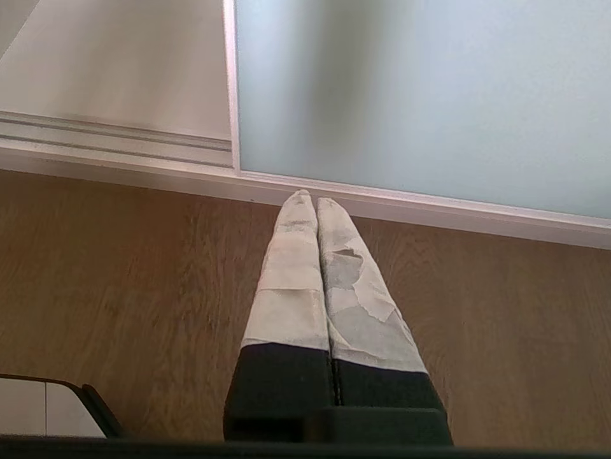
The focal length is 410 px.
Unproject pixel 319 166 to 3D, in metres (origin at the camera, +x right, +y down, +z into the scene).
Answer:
(0.024, -0.120, 0.785)

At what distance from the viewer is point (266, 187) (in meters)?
0.84

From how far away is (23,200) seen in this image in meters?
0.81

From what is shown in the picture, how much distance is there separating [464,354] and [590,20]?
56.7 centimetres

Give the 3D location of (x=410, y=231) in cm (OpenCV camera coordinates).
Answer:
(22.7, 0.5, 91.7)

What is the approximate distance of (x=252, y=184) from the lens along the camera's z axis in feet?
2.74

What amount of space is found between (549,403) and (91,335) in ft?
2.76

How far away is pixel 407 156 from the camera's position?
741 mm

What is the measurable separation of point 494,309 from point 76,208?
0.89 metres

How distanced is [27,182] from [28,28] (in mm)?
407

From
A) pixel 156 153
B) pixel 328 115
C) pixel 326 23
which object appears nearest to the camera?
pixel 326 23

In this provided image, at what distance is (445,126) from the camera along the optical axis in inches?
26.48

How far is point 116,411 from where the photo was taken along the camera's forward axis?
0.66 m

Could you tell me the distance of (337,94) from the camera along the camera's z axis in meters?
0.63

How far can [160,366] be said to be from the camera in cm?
70.1

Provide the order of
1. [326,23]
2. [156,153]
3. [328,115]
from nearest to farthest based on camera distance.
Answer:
[326,23]
[328,115]
[156,153]

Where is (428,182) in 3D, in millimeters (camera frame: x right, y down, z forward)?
(232, -90, 803)

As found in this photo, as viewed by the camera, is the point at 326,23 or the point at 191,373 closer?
the point at 326,23

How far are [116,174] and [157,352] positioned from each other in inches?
14.99

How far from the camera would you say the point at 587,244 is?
950mm

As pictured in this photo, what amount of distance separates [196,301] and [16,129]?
526 millimetres

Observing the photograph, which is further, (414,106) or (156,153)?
(156,153)
